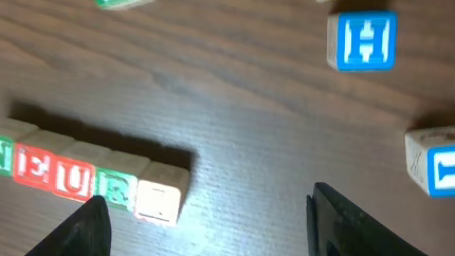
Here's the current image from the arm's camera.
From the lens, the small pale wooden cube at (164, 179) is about 9 in away.
